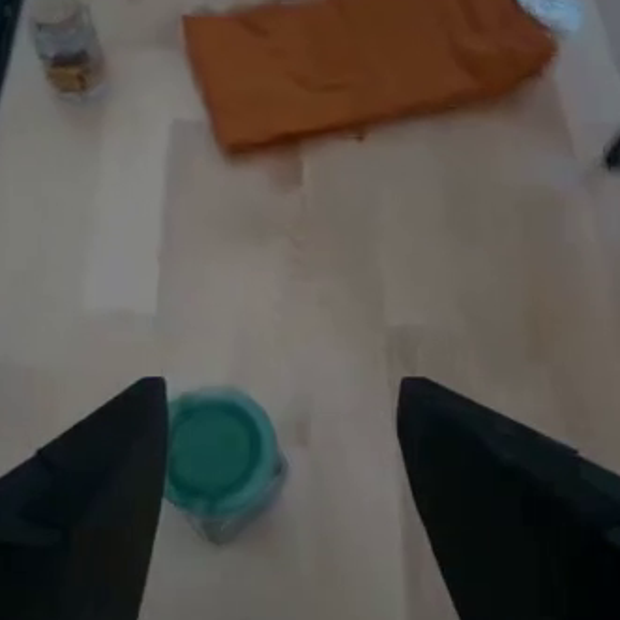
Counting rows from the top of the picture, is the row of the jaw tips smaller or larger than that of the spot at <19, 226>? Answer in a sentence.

The row number is larger for the jaw tips.

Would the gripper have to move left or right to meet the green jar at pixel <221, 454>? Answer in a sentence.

To reach the green jar at pixel <221, 454>, the hand has to go left.

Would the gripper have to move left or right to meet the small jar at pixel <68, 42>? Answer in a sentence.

To reach the small jar at pixel <68, 42>, the hand has to go left.

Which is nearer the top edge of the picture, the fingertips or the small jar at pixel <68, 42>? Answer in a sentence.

The small jar at pixel <68, 42> is closer to the top edge than the fingertips.

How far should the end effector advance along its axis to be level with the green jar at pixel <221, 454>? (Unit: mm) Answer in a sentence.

Along where the gripper points, the separation between its tips and the green jar at pixel <221, 454> is 77 millimeters.

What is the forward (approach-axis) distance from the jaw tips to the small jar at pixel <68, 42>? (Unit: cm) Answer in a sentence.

The approach depth from the fingertips to the small jar at pixel <68, 42> is about 30.8 centimeters.

